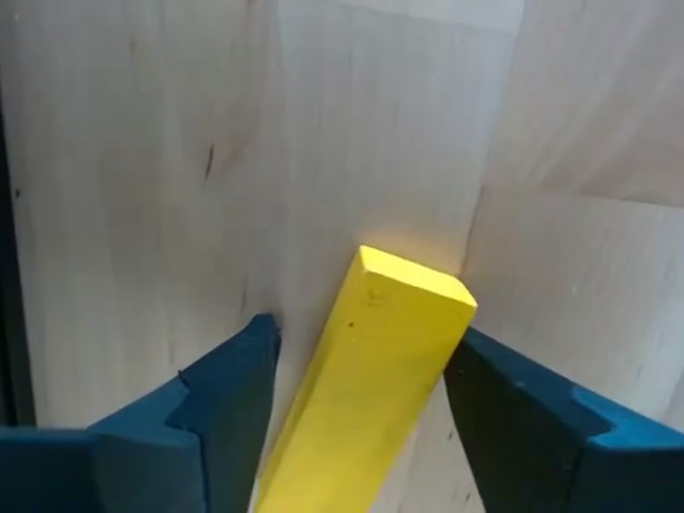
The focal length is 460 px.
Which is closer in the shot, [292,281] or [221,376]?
[221,376]

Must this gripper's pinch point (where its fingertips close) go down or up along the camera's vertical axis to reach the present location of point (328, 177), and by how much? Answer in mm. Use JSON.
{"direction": "up", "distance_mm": 37}

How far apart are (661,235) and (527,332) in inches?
1.38

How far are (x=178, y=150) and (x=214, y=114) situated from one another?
0.41 inches

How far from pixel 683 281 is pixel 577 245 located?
0.027m

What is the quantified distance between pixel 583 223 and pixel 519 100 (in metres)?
0.030

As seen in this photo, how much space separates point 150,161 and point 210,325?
0.127ft

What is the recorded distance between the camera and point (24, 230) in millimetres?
96

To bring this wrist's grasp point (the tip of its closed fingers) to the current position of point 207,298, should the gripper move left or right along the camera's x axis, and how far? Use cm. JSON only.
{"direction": "left", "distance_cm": 3.5}

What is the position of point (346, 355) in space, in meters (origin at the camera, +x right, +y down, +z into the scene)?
(0.001, 0.019, 0.091)

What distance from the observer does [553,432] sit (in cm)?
6.5

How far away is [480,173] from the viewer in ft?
0.318

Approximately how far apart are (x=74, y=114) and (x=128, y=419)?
0.063 m

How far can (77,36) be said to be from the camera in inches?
3.33

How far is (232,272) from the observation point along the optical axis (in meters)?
0.102

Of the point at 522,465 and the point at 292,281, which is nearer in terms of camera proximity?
the point at 522,465

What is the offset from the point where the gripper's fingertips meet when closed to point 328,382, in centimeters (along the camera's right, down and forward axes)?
(-0.7, 0.5, -1.7)

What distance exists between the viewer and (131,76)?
0.087 m

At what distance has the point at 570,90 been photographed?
0.303 ft

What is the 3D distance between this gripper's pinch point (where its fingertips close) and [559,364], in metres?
0.048

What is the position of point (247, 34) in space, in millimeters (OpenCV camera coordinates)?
(-18, -42, 86)

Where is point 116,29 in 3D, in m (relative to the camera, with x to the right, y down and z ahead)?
(-0.043, -0.043, 0.084)

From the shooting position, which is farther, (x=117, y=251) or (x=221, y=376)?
(x=117, y=251)

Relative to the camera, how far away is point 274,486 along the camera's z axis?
0.102 metres

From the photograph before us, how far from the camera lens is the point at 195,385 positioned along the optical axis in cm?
6.9
